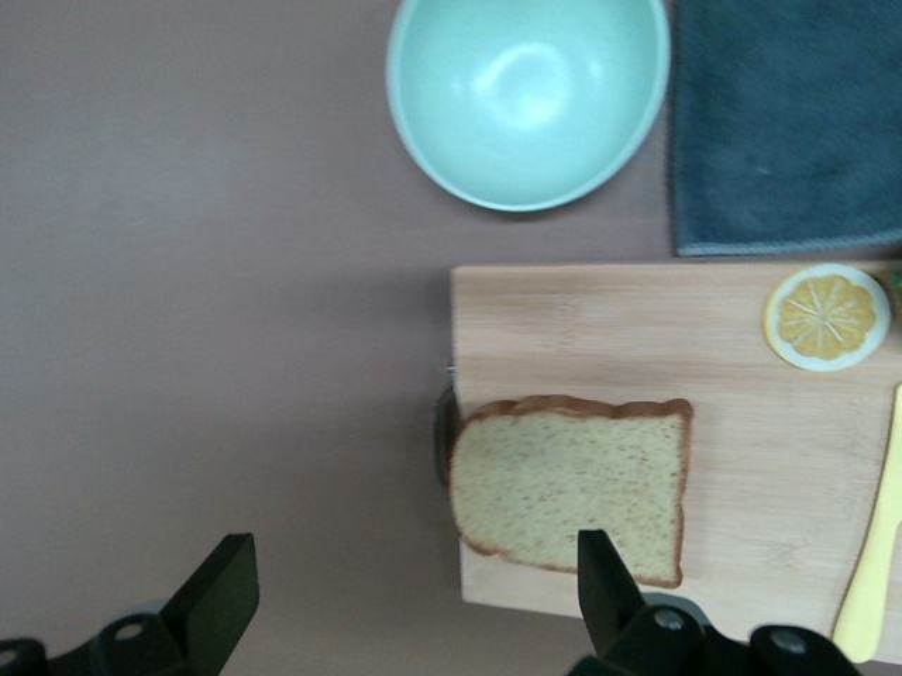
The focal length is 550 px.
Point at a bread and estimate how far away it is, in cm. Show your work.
Pixel: (546, 468)
Edge pixels: (450, 479), (682, 494)
Size in pixels = √((682 − 450)² + (494 − 479)²) = 232 px
Physical size ≈ 13.9 cm
Depth = focal length × physical size ÷ size in pixels = 550 × 13.9 ÷ 232 = 33.0 cm
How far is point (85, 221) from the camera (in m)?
0.406
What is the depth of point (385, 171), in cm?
34.2
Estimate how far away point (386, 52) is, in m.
0.326
